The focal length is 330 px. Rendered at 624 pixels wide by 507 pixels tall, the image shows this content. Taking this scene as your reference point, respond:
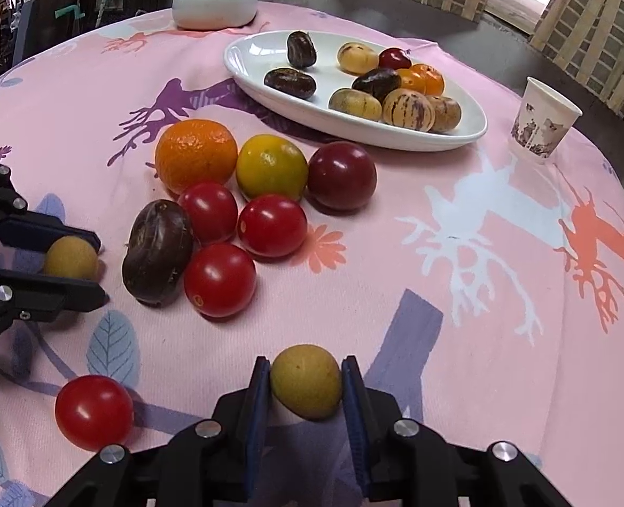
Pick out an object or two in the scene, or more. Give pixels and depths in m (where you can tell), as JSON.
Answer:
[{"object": "white lidded dish", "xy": [214, 2]}, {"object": "paper cup", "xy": [545, 119], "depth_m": 0.259}, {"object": "white plate", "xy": [468, 133]}]

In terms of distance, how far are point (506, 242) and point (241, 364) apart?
18.3 cm

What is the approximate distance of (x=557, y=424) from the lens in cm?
11.6

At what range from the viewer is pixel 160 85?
26.0cm

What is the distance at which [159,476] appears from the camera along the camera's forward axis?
5.9 cm

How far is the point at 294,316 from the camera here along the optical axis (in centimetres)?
14.2

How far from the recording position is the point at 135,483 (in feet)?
0.183

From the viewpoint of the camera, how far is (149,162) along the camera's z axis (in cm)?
18.3

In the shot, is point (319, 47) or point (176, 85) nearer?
point (176, 85)

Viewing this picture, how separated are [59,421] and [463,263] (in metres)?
0.210

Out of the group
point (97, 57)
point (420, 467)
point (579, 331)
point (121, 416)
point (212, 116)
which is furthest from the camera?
point (97, 57)

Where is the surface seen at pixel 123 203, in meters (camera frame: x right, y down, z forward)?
(-0.107, -0.030, 0.164)

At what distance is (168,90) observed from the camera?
0.233m

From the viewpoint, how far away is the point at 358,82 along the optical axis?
0.238 metres

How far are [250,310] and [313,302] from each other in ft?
0.095

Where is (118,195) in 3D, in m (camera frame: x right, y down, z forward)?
(-0.113, -0.037, 0.168)

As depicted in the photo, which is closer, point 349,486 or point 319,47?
point 349,486

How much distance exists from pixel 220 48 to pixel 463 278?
36.8 centimetres
